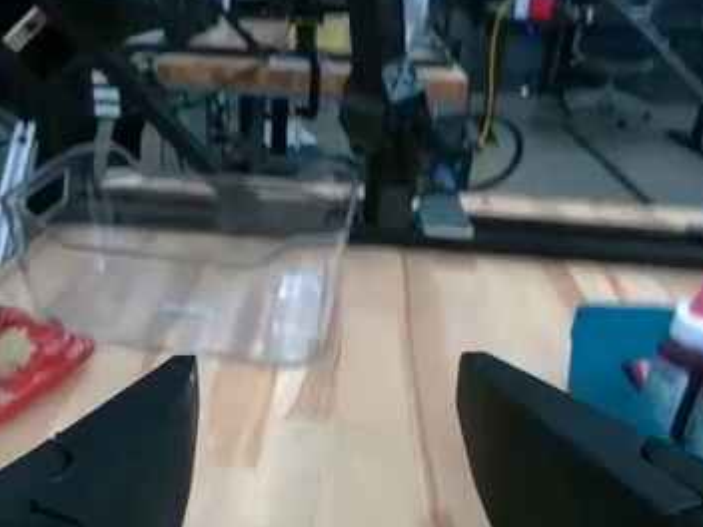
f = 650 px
**Question:** So how far away from us is the spot at pixel (x=362, y=186) in this picture?
**Answer:** About 0.718 m.

**Question:** So how far away from us is the spot at pixel (x=172, y=448) in this picture?
**Answer:** About 0.082 m.

**Question:** So how far away from us is the spot at pixel (x=646, y=324) in this picture?
**Answer:** About 0.454 m.

